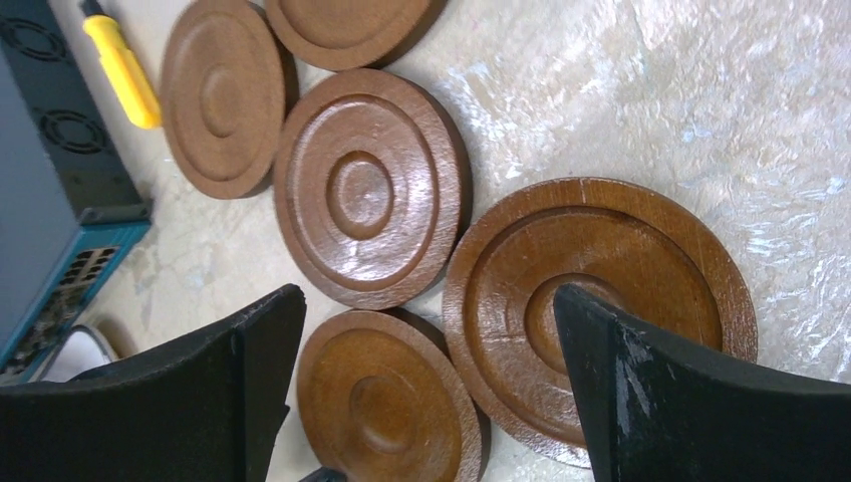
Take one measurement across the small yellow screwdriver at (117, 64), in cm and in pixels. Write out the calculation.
Real size ~ 2.1 cm
Edges: (104, 71), (135, 56)
Apparent size = sqrt((135 - 104)**2 + (71 - 56)**2) = 34 px
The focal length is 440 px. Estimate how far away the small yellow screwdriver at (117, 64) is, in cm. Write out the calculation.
Depth = focal length * real size / apparent size = 440 * 2.1 / 34 = 27.2 cm
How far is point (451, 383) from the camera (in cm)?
19.0
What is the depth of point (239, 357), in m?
0.100
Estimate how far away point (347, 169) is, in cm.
20.6
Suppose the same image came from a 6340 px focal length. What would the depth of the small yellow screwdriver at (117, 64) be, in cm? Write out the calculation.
Depth = focal length * real size / apparent size = 6340 * 2.1 / 34 = 391.6 cm
